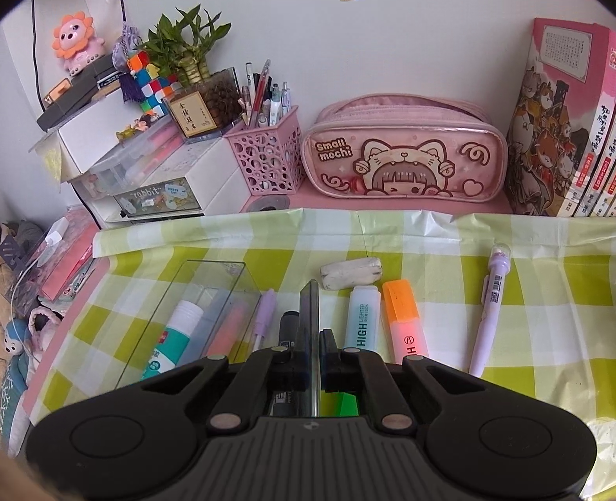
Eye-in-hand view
What depth does the camera see the spot at column 407, row 249 at?
~26.2 centimetres
How long would a straight line from the spot at column 393, row 244 to the spot at column 297, row 46 be?
~25.8 centimetres
which of the spot at column 232, row 190 and the spot at column 552, row 339 does the camera see from farther away
The spot at column 232, row 190
